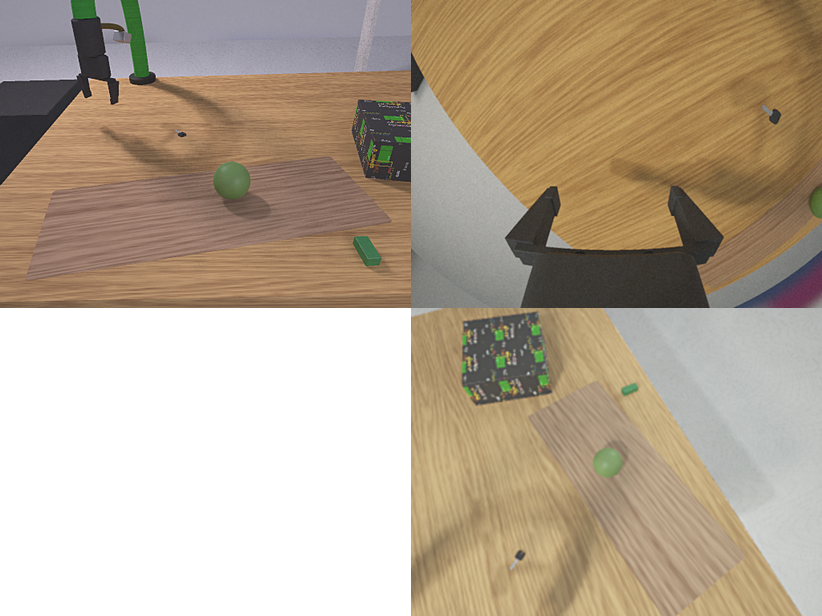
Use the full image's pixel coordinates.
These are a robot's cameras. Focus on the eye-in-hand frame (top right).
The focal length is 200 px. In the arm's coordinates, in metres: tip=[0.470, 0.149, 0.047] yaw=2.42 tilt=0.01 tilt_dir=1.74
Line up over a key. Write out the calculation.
Key: pixel (772, 114)
Going straight down, the gripper lands at: (613, 155)
Error right in the picture ≈ 0.196 m
Error up in the picture ≈ 0.057 m
Picture right, in the arm's axes = (cos(yaw), sin(yaw)) = (cos(2.42), sin(2.42)) = (-0.751, 0.661)
Picture up, in the arm's axes = (-sin(yaw), cos(yaw)) = (-0.661, -0.751)
Move = error right × picture right + error up × picture up = 0.196 × (-0.751, 0.661) + 0.057 × (-0.661, -0.751) = (-0.185, 0.087) m
Target = tip + move = (0.470, 0.149) + (-0.185, 0.087) = (0.285, 0.236) m
Length of the move = √((-0.185)² + 0.087²) = 0.204 m
Lined up already (within 0.02 m)? 0.204 ≥ 0.02, so no
